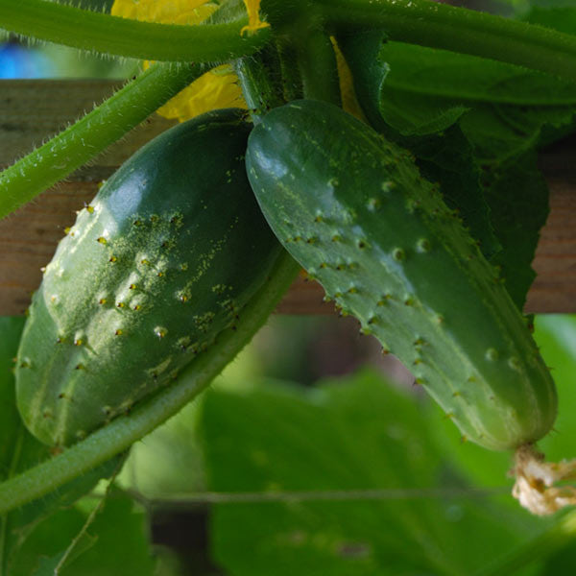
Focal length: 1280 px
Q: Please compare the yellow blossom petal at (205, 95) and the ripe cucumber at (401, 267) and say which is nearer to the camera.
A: The ripe cucumber is nearer the lens.
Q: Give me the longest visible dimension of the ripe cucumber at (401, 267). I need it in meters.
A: That's around 0.095 m.
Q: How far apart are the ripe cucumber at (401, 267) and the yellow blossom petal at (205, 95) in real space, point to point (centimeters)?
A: About 8.1 cm, straight-line.
